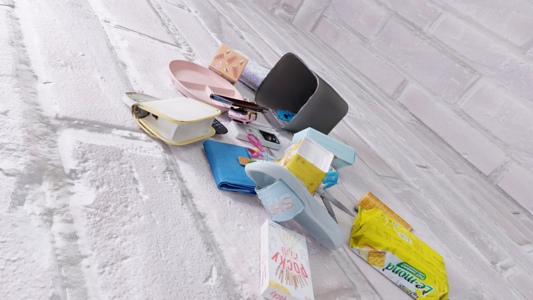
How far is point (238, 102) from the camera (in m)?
0.961
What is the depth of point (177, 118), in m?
0.761
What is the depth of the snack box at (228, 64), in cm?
115.8
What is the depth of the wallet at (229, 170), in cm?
78.0
